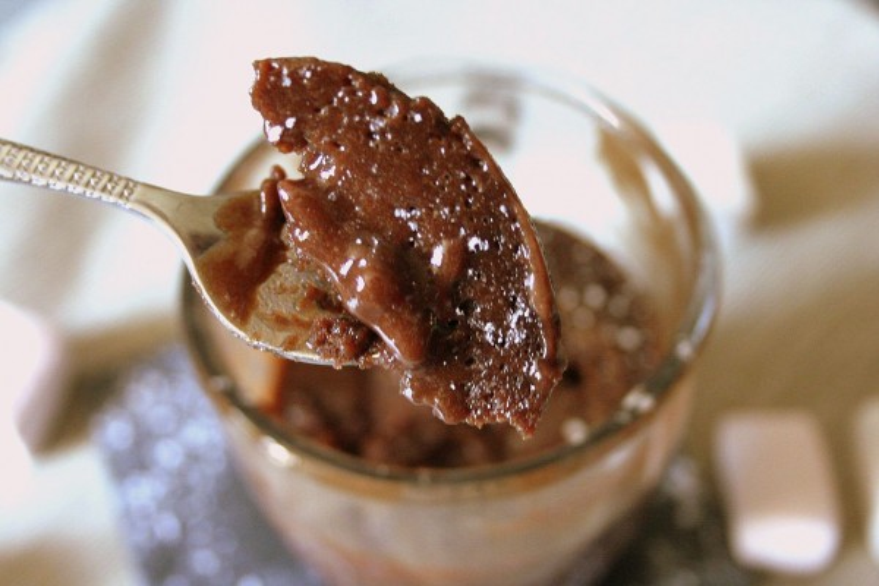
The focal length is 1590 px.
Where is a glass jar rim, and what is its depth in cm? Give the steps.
Position in the image: (626, 408)
Endpoints: (270, 451), (692, 188)
Apparent size = √((692 − 270)² + (451 − 188)²) = 497 px
Real size ≈ 7.5 cm
Depth = focal length × real size ÷ apparent size = 1590 × 7.5 ÷ 497 = 24.0 cm
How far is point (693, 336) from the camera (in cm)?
23.9
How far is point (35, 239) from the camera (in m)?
0.319
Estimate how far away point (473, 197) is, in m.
0.192
